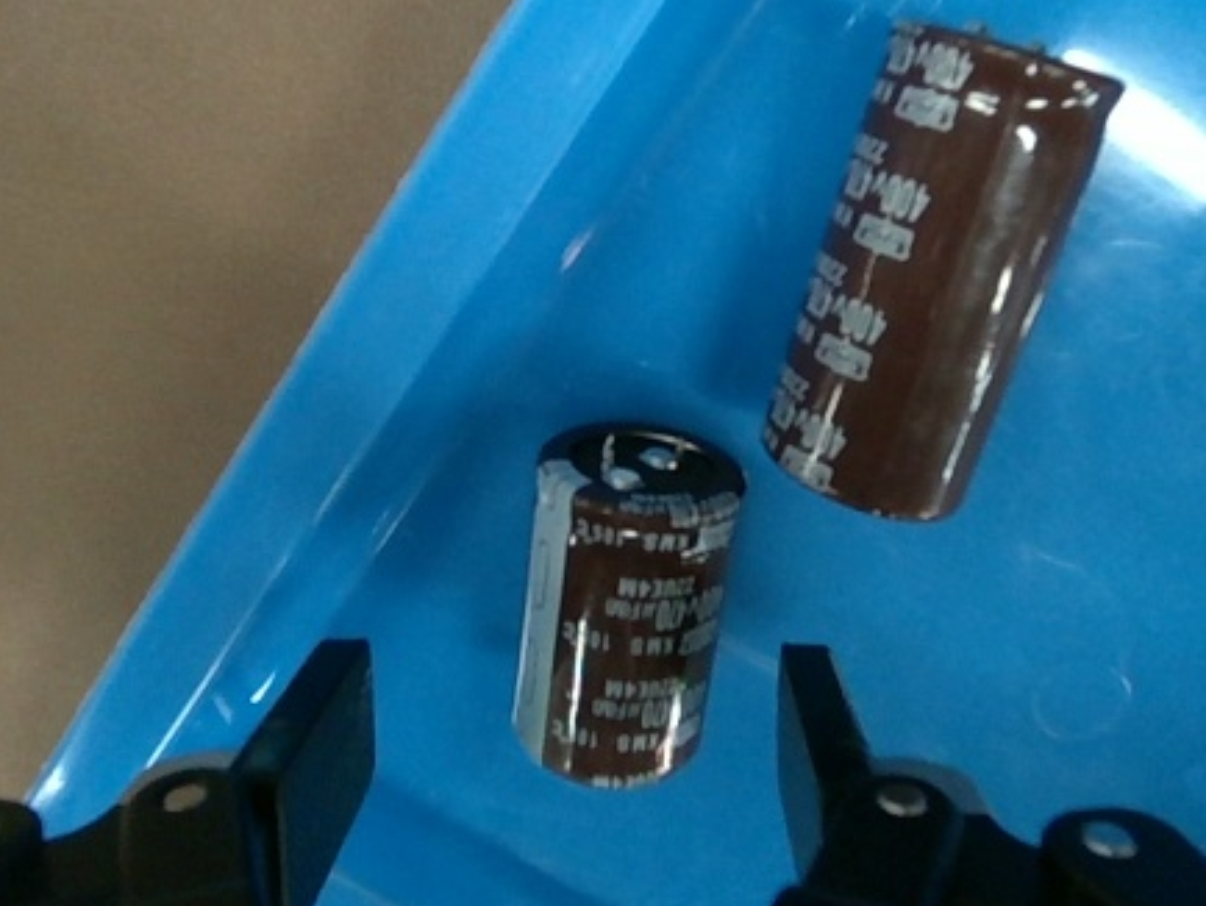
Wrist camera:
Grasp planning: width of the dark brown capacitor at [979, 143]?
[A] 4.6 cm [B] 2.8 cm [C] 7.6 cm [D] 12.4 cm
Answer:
[B]
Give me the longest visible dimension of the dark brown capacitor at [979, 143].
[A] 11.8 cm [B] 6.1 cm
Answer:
[B]
